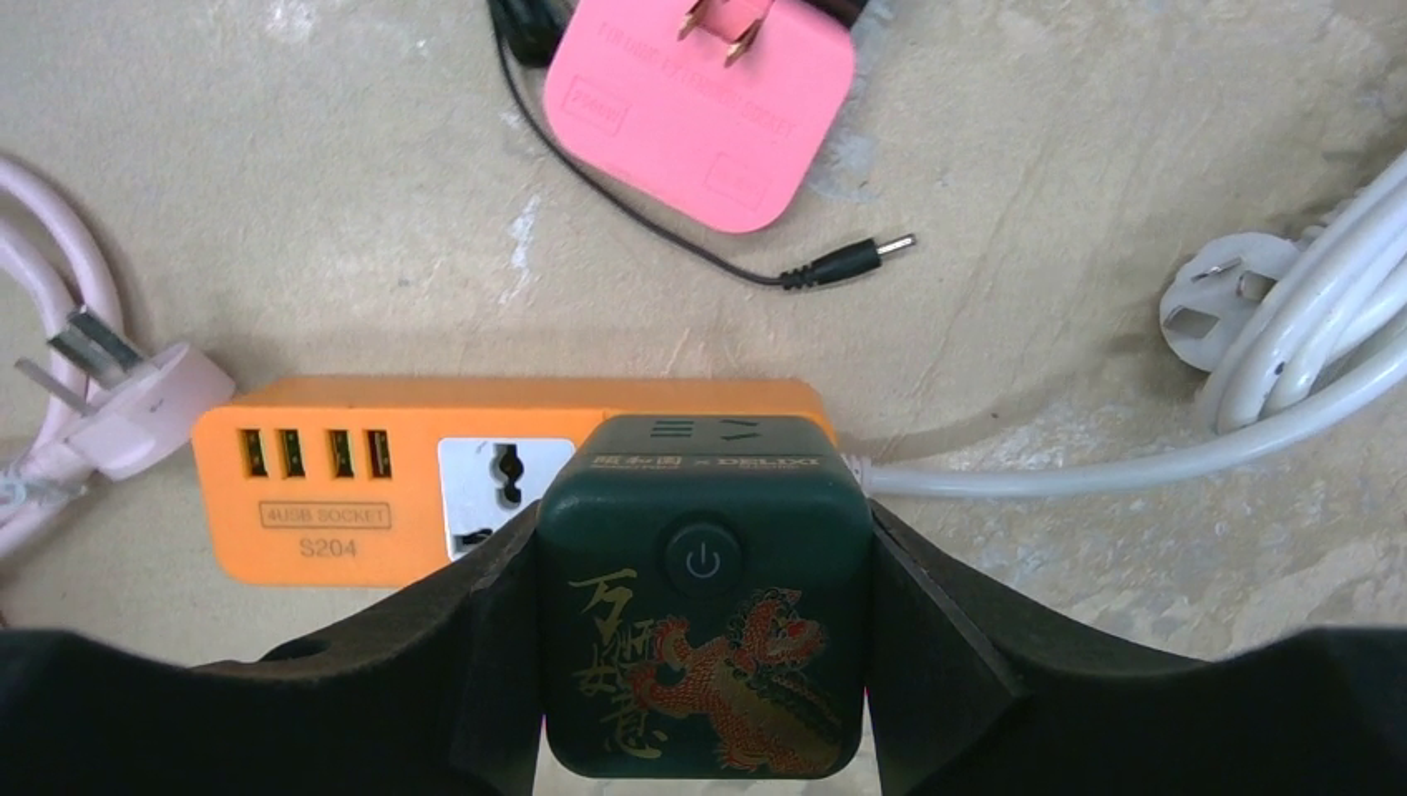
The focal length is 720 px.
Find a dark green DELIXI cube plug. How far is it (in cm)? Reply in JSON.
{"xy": [705, 526], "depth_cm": 11.5}
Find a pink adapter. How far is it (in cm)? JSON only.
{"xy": [696, 92], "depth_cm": 16.8}
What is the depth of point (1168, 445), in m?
0.206
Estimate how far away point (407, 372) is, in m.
0.202
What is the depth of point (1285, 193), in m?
0.189
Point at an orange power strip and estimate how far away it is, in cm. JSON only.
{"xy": [349, 488], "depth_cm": 17.7}
